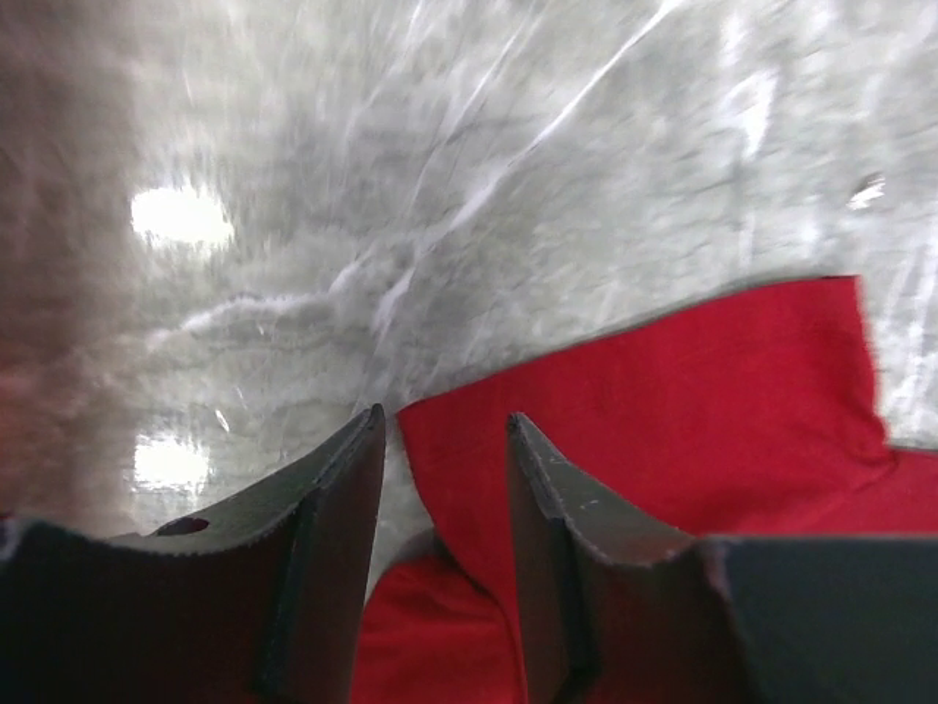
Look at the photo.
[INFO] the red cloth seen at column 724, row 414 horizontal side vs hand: Right
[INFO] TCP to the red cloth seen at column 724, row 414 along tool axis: 1.6 in
